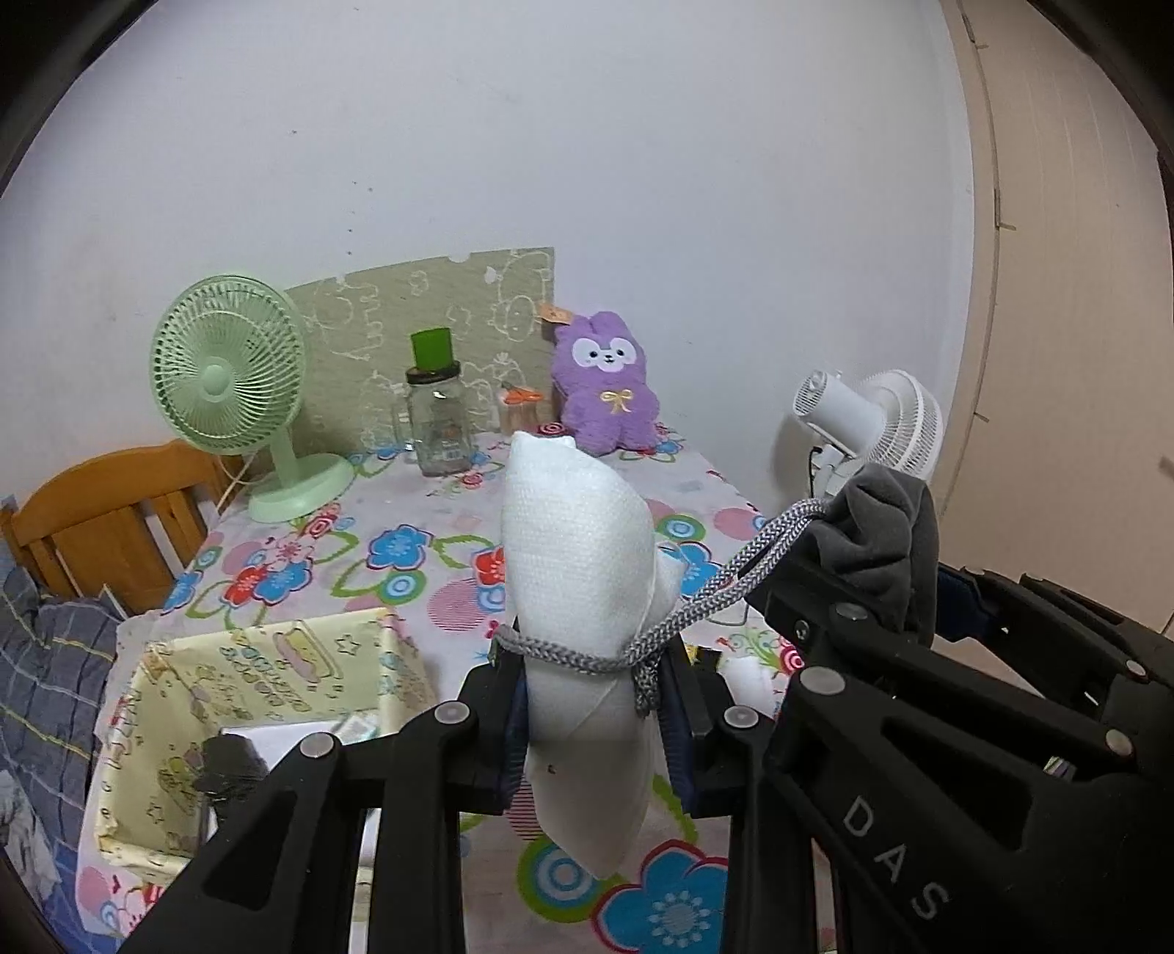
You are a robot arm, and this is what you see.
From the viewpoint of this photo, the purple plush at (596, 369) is 598 mm away.
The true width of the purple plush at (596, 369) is 118 mm.
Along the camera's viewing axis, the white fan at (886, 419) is 663 mm out.
